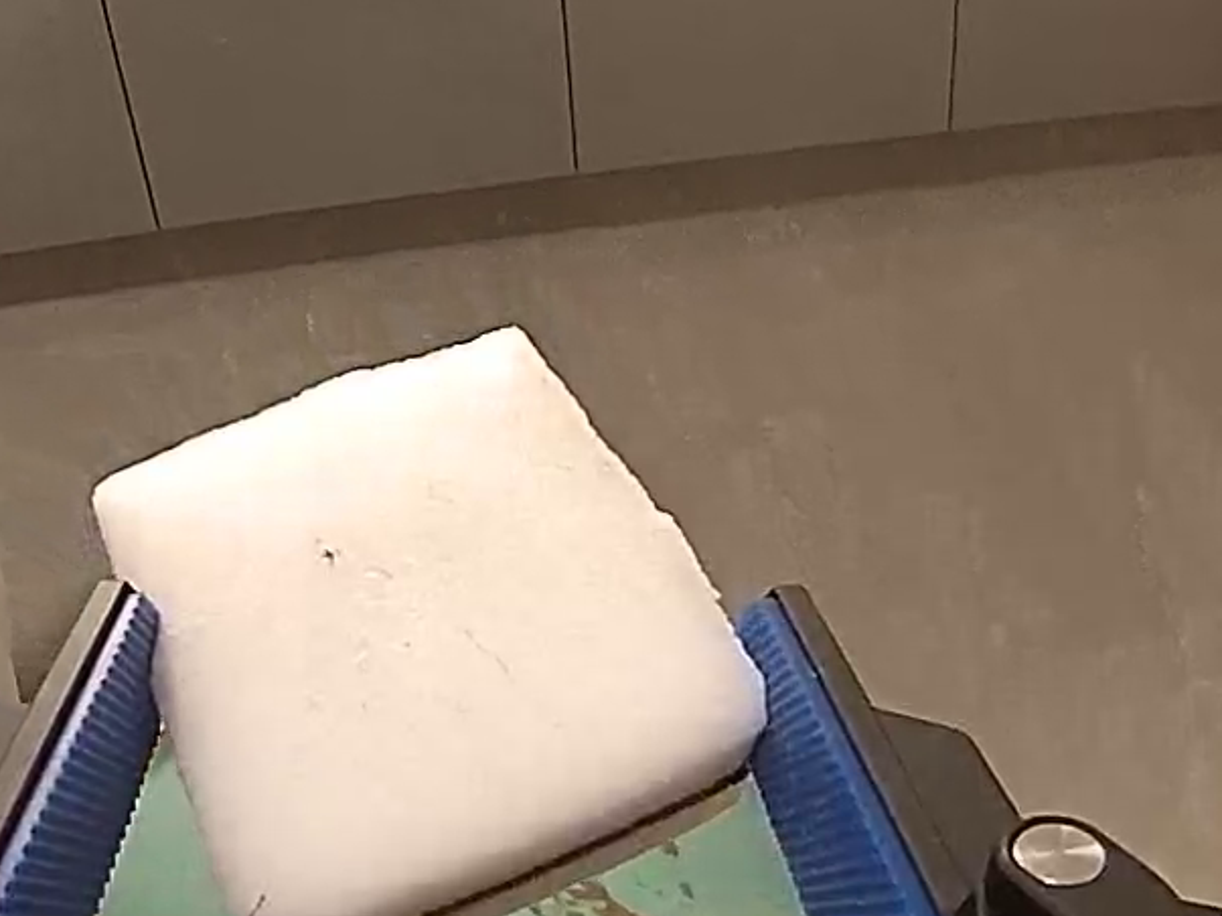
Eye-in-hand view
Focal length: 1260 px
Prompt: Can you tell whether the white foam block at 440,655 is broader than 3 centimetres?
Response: Yes.

